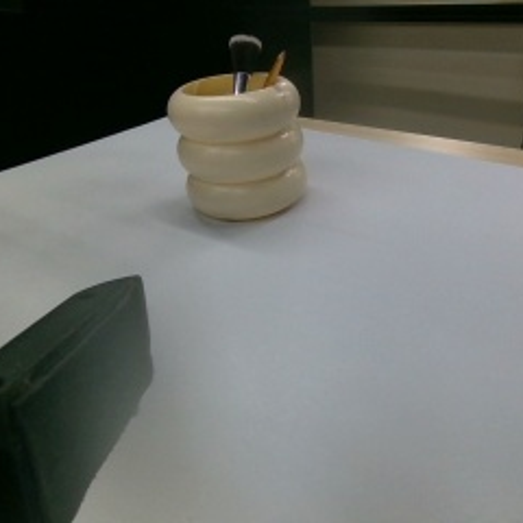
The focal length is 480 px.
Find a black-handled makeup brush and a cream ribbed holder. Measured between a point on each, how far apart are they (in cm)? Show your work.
Black-handled makeup brush: at (245, 44), depth ≈ 37.0 cm
Cream ribbed holder: at (238, 147), depth ≈ 34.7 cm
Difference across the image ≈ 8.6 cm
Depth difference = 37.0 - 34.7 = 2.3 cm
Straight-line distance = √(difference across the image² + depth difference²) = √(8.6² + 2.3²) = 8.9 cm
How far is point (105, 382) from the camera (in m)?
0.07
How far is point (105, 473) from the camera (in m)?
0.20
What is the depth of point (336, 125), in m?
0.66
